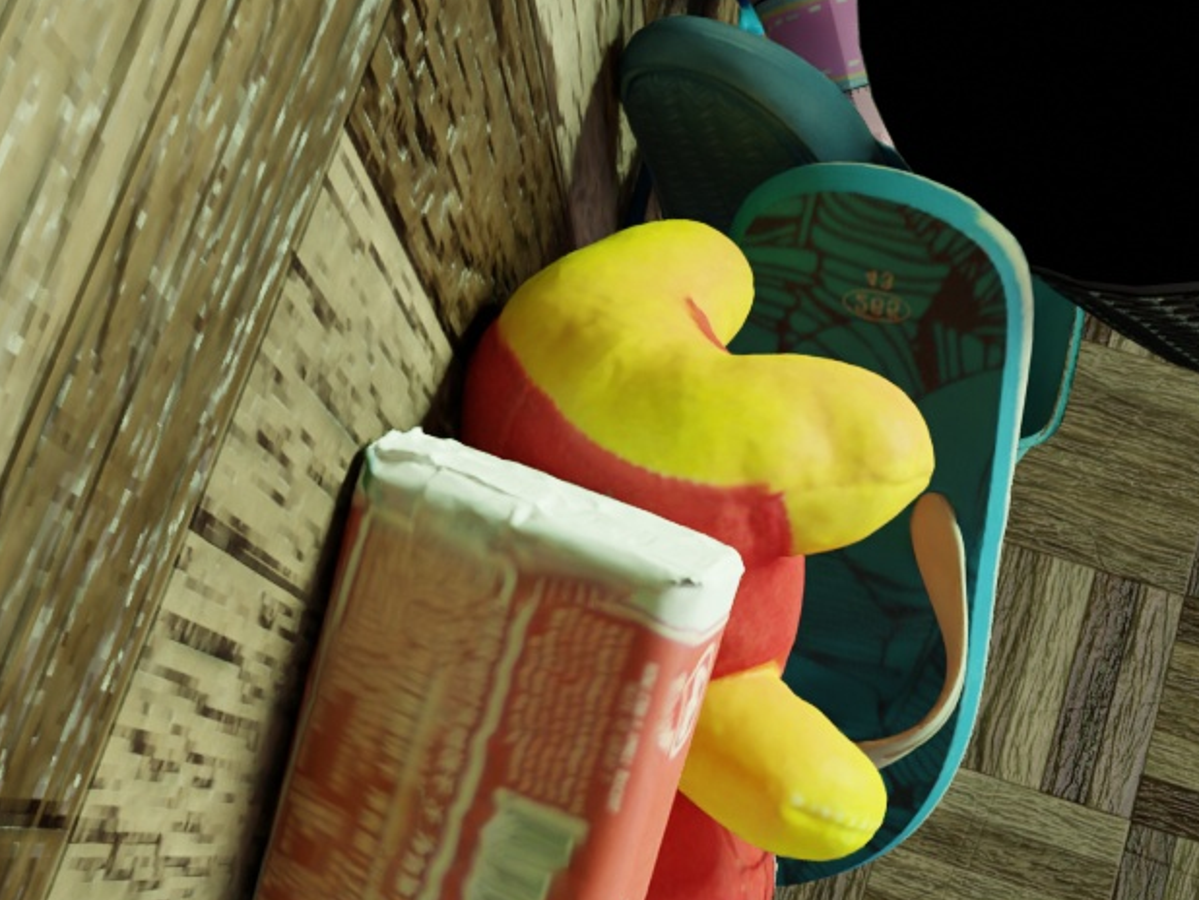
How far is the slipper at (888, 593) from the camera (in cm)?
52.8
